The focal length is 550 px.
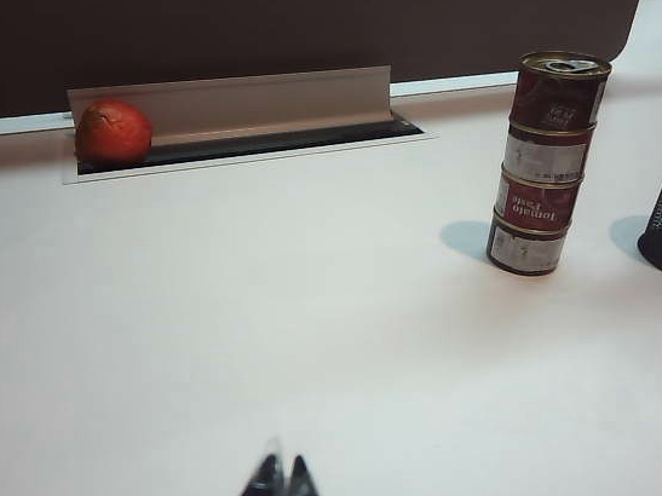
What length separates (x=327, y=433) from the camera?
0.888 ft

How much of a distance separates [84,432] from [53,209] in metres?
0.257

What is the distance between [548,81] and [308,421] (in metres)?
0.235

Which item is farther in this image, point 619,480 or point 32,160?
point 32,160

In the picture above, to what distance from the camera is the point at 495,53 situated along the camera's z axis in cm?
75.9

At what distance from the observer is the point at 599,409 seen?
286 millimetres

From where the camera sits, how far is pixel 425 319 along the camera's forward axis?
0.346 m

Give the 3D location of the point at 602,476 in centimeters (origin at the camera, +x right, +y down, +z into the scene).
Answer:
(12.5, 10.5, 25.2)

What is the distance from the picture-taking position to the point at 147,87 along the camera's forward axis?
0.593m

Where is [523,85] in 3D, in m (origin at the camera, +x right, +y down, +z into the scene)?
(0.117, -0.099, 0.336)

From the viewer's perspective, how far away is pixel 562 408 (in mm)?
287

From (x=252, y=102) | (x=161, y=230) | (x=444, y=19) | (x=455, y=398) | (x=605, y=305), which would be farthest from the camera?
(x=444, y=19)

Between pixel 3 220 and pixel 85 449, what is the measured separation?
0.880ft

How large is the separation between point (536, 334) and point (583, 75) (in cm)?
15.4

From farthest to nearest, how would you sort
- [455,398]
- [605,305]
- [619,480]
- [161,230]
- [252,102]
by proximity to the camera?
[252,102], [161,230], [605,305], [455,398], [619,480]

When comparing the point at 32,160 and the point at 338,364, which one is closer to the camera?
the point at 338,364

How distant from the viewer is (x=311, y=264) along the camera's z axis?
40.0 cm

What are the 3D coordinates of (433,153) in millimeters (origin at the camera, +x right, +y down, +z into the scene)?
(110, -101, 587)

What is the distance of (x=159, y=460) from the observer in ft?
0.844

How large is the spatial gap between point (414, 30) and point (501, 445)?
0.570m

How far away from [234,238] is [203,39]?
0.301 m

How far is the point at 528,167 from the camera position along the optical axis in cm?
35.2

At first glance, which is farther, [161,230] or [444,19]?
[444,19]
